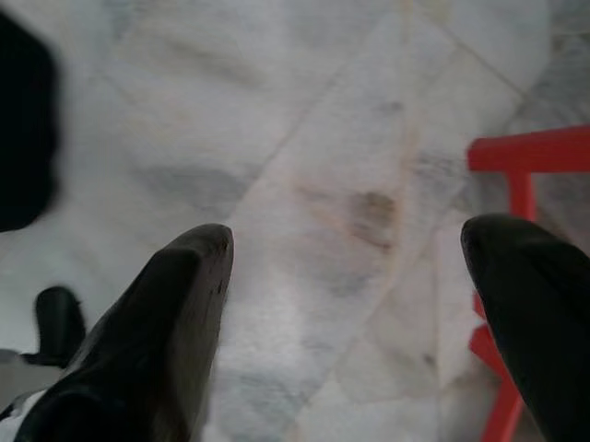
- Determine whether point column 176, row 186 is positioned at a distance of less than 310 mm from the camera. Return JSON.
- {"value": false}
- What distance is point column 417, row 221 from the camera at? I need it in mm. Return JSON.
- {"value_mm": 709}
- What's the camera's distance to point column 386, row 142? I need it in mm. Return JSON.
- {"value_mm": 688}
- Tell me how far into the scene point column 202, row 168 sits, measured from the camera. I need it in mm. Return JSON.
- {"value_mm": 638}
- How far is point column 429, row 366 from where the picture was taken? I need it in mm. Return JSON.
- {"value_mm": 736}
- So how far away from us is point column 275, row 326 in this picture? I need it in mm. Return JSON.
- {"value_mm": 669}
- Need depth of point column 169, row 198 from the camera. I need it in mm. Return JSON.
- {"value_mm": 632}
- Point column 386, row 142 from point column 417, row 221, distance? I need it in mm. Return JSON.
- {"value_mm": 161}
